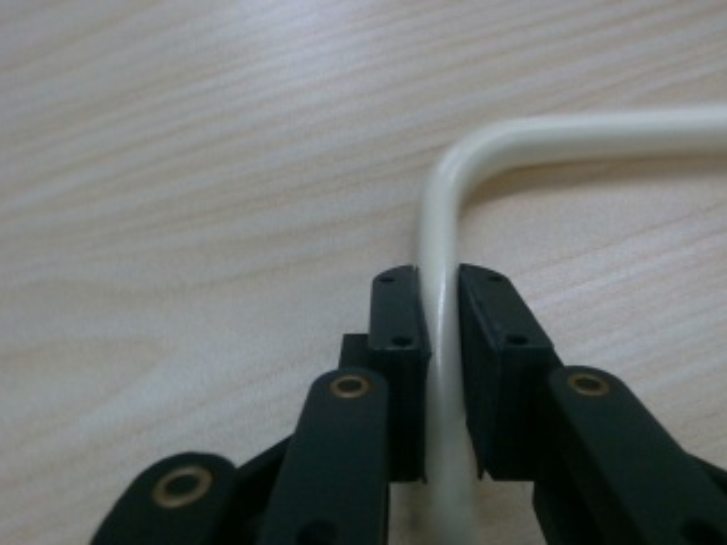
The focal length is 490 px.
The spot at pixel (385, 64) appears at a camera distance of 14.7 cm.
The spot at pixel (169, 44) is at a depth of 15.6 cm.
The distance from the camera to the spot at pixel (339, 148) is 13.5 cm.
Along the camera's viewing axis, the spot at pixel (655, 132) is 12.3 cm out.
